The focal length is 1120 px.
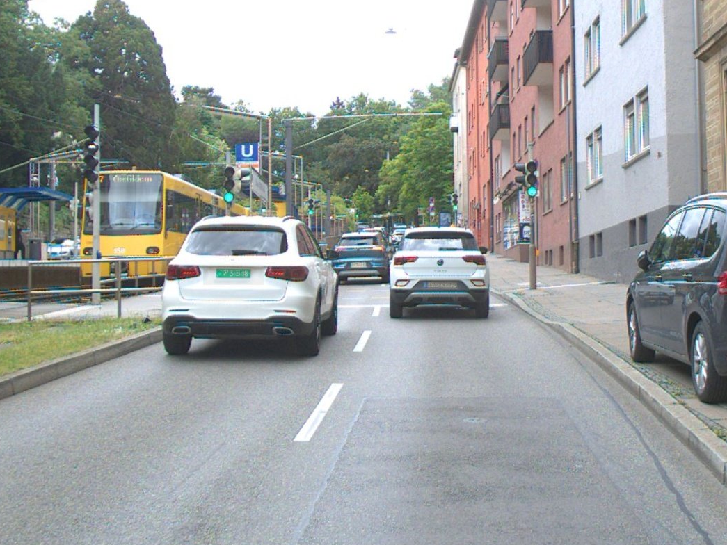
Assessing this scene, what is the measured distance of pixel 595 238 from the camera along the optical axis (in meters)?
30.2

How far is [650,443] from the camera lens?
26.8 feet

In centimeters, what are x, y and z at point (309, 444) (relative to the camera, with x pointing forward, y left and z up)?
(834, 39, -120)

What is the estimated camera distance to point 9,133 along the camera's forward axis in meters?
66.1

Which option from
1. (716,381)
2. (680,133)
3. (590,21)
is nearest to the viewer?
(716,381)

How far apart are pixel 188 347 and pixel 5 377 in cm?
259

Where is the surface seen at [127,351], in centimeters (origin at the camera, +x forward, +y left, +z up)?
(1375, 281, -89)

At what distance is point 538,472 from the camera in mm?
7331

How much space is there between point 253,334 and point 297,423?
3.35m

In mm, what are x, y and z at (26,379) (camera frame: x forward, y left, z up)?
(10703, 3098, -932)

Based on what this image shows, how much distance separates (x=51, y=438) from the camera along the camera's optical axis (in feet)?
28.1

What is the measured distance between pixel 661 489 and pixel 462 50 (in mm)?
67571

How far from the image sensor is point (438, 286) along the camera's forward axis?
1880 centimetres

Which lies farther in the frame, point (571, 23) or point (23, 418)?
point (571, 23)

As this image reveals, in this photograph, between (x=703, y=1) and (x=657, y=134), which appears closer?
(x=703, y=1)

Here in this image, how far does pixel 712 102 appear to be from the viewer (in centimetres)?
1841

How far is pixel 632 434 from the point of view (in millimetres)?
8705

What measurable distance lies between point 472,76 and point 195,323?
61.7 m

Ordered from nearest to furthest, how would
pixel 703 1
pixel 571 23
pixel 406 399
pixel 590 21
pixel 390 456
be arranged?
pixel 390 456 → pixel 406 399 → pixel 703 1 → pixel 590 21 → pixel 571 23

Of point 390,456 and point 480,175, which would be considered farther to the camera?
point 480,175

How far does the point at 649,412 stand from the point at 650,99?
47.6 ft

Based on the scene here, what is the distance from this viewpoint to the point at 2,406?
10.1 metres

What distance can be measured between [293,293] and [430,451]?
4.78 metres
